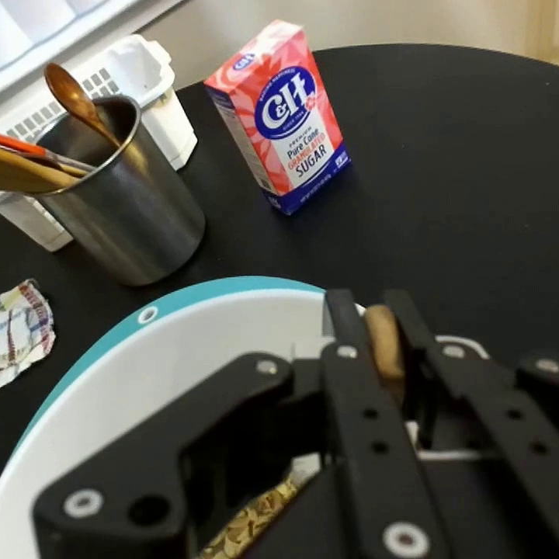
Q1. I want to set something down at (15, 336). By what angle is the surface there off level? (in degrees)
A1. 10 degrees

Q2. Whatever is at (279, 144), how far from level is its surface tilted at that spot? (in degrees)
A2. 89 degrees

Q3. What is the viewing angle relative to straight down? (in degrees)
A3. 44 degrees

